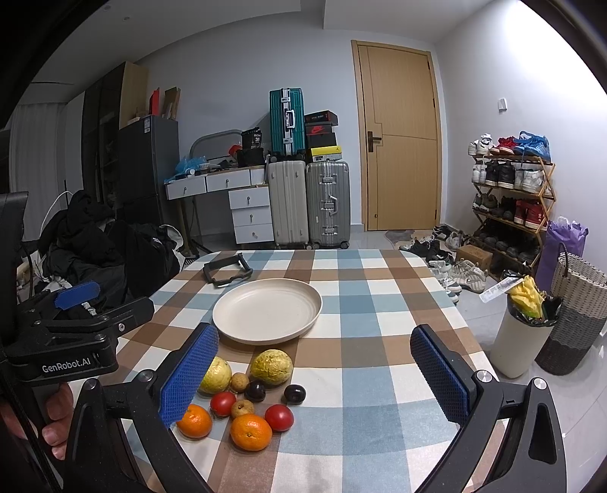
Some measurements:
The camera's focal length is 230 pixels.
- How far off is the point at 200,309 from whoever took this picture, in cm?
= 43.1
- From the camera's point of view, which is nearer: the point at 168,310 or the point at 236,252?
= point at 168,310
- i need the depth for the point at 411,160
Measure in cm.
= 214.4
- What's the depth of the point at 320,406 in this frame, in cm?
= 23.4
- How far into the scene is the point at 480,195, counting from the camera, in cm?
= 140.9
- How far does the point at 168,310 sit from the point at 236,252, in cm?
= 34.4
